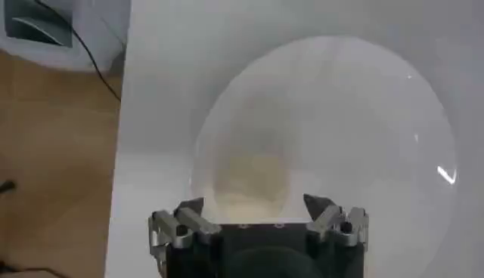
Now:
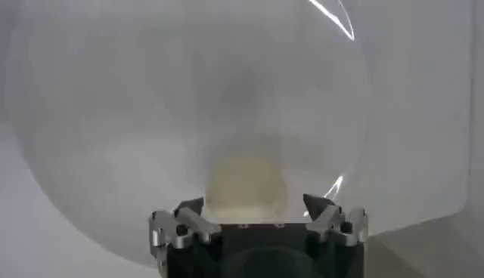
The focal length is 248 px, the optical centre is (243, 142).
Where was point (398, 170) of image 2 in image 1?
[467, 267]
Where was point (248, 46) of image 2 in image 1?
[361, 141]
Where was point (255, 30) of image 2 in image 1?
[369, 129]
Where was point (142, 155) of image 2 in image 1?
[262, 212]
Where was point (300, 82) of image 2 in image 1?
[396, 176]
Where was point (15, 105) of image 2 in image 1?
[195, 164]
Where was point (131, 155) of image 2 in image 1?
[254, 211]
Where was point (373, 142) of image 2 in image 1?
[447, 236]
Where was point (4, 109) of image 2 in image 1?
[178, 159]
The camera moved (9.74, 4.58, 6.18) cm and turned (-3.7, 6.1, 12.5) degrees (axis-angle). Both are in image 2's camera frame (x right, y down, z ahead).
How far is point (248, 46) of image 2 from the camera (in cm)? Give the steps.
Match in image 1: (361, 141)
Lens distortion: small
Without the rotation = (361, 141) rotated by (3.7, -6.1, -12.5) degrees = (326, 104)
Parallax in x = 326 - 248 = 78 px
Pixels from centre = 326 - 243 = 83 px
Depth = (focal length * move right - pixels from centre * move ahead) / parallax = (248 * 9.74 - 83 * 6.18) / 78 = (2415.52 - 512.94) / 78 = 1902.58 / 78 = 24.4 cm
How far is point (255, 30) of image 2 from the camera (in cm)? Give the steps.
Match in image 1: (369, 129)
Lens distortion: small
Without the rotation = (369, 129) rotated by (3.7, -6.1, -12.5) degrees = (331, 91)
Parallax in x = 331 - 255 = 76 px
Pixels from centre = 331 - 243 = 88 px
Depth = (focal length * move right - pixels from centre * move ahead) / parallax = (248 * 9.74 - 88 * 6.18) / 76 = (2415.52 - 543.84) / 76 = 1871.68 / 76 = 24.6 cm
